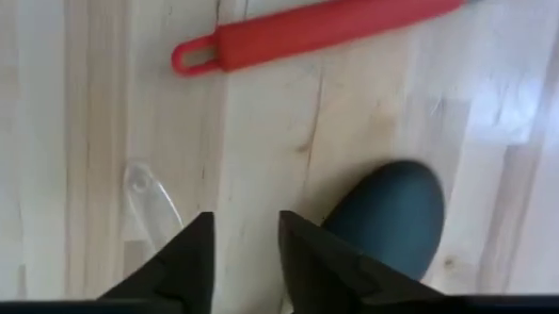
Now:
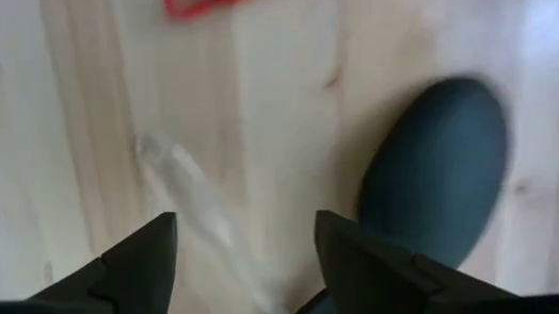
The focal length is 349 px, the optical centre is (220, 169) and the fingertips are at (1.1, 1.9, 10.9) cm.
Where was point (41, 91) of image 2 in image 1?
[50, 114]
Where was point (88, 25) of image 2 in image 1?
[103, 69]
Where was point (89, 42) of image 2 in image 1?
[101, 83]
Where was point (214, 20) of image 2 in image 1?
[211, 83]
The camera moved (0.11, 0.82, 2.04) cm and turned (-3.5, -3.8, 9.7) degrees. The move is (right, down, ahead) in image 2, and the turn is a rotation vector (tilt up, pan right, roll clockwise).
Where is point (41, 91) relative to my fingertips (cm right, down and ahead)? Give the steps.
In image 1: (50, 114)
Lens distortion: small
Corrected for the turn = (50, 114) rotated by (3.5, 3.8, -9.7) degrees = (68, 121)
Disparity in y = 121 − 91 = 30 px
Pixels from centre = 121 − 169 = -48 px
Depth = (focal length × move down − pixels from centre × move ahead) / disparity = (349 × 0.82 − (-48) × 2.04) / 30 = (286.18 − (-97.92)) / 30 = 384.1 / 30 = 12.8 cm
Right of the camera = (x − centre x) × depth / focal length = (41 − 220) × 12.8 / 349 = -6.6 cm
Down from the camera = (y − centre y) × depth / focal length = (91 − 169) × 12.8 / 349 = -2.9 cm
Offset = (right, down, depth) − fingertips = (-6.6, -2.9, 12.8) − (1.1, 1.9, 10.9) = (-7.7, -4.8, 1.9) cm
If I closed now, would that point be between the fingertips? no
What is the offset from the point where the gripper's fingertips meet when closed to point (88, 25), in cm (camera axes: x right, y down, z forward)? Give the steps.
In image 1: (103, 69)
Lens distortion: small
Corrected for the turn = (103, 69) rotated by (3.5, 3.8, -9.7) degrees = (110, 67)
Disparity in y = 67 − 25 = 42 px
Pixels from centre = 67 − 169 = -102 px
Depth = (focal length × move down − pixels from centre × move ahead) / disparity = (349 × 0.82 − (-102) × 2.04) / 42 = (286.18 − (-208.08)) / 42 = 494.26 / 42 = 11.8 cm
Right of the camera = (x − centre x) × depth / focal length = (88 − 220) × 11.8 / 349 = -4.5 cm
Down from the camera = (y − centre y) × depth / focal length = (25 − 169) × 11.8 / 349 = -4.9 cm
Offset = (right, down, depth) − fingertips = (-4.5, -4.9, 11.8) − (1.1, 1.9, 10.9) = (-5.6, -6.8, 0.9) cm
If I closed now, would that point be between the fingertips? no
